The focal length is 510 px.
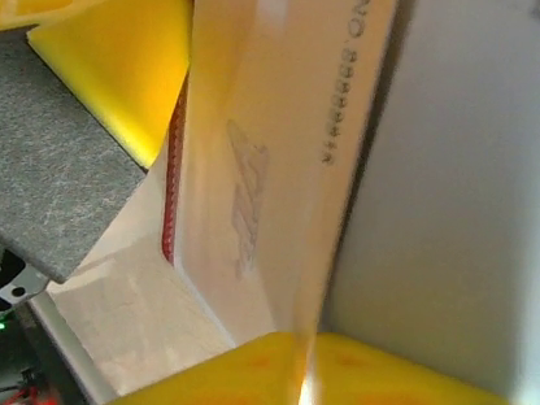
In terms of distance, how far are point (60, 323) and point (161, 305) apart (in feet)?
0.50

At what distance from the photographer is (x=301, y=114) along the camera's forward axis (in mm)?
87

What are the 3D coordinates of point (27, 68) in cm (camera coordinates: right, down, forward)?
(-4.2, -2.3, 8.8)

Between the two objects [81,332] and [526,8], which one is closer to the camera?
[526,8]

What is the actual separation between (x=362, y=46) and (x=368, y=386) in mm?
49

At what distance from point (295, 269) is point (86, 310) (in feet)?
0.65

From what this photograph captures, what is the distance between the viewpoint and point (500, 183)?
0.07 m

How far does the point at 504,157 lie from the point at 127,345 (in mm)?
191

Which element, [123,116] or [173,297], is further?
[173,297]

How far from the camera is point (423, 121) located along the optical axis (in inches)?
3.20

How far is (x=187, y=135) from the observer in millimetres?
124

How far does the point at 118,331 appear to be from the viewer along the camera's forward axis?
0.753 feet

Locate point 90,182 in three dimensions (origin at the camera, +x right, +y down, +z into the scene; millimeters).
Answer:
(-37, -4, 106)

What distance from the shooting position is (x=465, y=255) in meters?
0.08

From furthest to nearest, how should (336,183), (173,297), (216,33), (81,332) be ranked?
(81,332), (173,297), (216,33), (336,183)

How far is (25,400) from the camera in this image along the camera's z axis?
14.09 inches

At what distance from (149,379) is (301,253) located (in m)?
0.14

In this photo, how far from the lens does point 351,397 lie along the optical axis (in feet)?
0.23

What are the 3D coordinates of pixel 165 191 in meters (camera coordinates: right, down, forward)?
(-0.032, -0.004, 0.161)

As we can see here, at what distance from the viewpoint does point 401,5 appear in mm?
79

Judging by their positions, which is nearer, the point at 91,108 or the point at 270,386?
the point at 270,386

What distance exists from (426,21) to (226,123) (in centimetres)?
4.7

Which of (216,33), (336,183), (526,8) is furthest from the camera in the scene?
(216,33)
